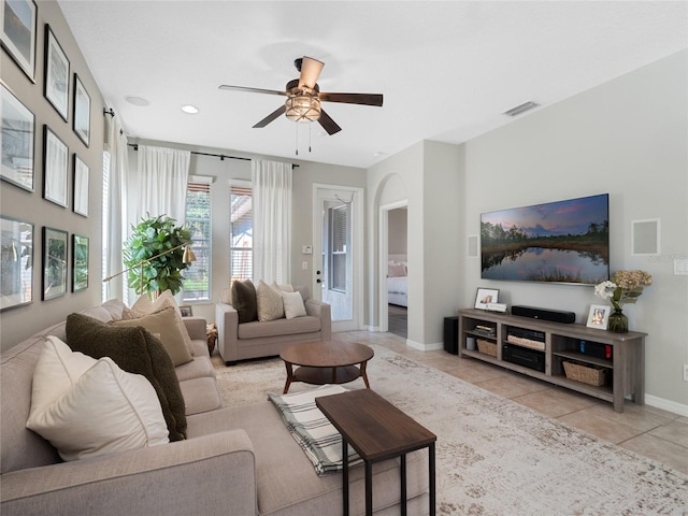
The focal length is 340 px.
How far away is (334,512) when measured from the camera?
1163mm

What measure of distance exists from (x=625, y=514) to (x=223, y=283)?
4.55 m

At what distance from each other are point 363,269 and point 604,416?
373cm

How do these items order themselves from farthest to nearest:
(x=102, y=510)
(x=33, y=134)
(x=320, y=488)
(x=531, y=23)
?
(x=531, y=23) → (x=33, y=134) → (x=320, y=488) → (x=102, y=510)

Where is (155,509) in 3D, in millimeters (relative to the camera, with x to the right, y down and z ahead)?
(-509, 678, 913)

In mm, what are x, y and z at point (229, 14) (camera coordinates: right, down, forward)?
(-736, -1566, 2174)

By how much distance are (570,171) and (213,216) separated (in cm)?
436

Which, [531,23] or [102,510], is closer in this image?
[102,510]

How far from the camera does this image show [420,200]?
448 cm

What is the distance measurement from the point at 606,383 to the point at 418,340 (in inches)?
80.7

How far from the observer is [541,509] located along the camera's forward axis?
1.62 metres

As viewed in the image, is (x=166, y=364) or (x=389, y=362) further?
(x=389, y=362)

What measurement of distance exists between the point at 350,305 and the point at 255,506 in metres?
4.71

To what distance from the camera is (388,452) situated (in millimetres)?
1098

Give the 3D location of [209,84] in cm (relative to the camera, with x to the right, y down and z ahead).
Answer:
(-121, -156, 303)

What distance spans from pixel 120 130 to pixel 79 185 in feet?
6.04

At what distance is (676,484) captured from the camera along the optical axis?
1.80 metres

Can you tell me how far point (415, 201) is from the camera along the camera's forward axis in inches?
181

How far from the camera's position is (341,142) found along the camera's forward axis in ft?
14.8

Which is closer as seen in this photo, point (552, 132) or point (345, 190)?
point (552, 132)

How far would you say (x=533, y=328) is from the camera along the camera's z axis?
3.30 metres

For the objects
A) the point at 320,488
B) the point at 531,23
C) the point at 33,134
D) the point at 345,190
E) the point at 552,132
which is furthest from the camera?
the point at 345,190

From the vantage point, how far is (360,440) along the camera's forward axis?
1.15 metres
